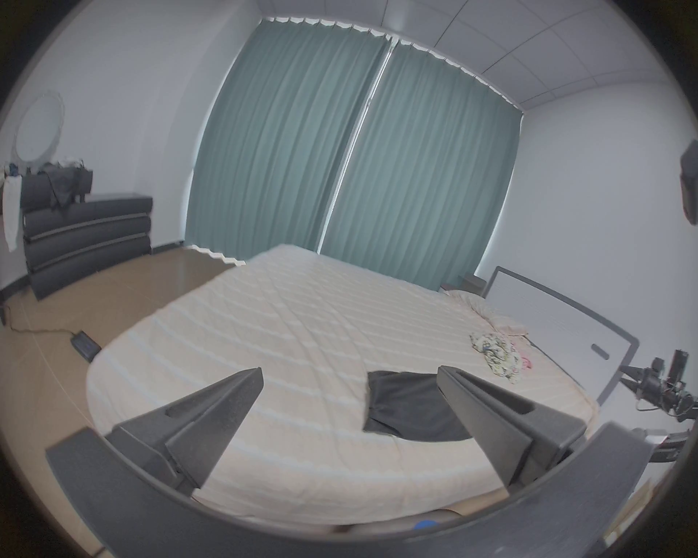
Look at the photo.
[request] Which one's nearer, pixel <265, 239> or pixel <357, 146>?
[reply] Going with pixel <357, 146>.
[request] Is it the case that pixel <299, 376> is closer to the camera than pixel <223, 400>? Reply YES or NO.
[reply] NO
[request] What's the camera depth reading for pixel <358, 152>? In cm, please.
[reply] The camera is 155.0cm from pixel <358, 152>.
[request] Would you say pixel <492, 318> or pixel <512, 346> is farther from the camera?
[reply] The more distant is pixel <492, 318>.
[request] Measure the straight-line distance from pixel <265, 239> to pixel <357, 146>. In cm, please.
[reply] My estimate is 128.1cm.
